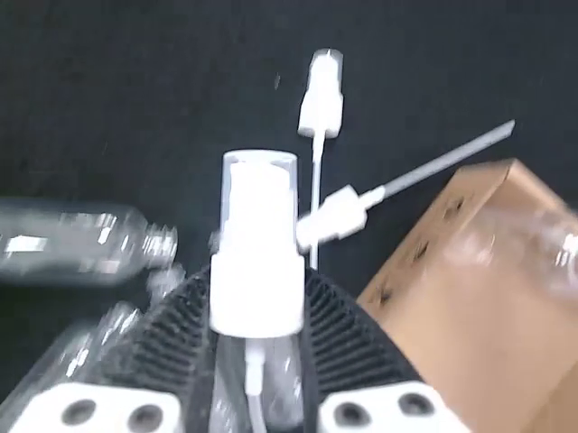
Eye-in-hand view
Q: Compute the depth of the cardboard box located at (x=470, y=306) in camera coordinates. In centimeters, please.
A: about 26.2 centimeters
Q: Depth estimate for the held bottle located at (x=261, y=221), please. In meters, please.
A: about 0.111 meters
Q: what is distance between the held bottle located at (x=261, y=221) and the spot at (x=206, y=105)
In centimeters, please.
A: about 14.3 centimeters
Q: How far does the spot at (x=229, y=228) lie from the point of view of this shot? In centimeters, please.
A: about 11.3 centimeters
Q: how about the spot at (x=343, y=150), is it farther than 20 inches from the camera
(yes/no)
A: no
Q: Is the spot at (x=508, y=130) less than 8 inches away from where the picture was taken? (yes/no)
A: no
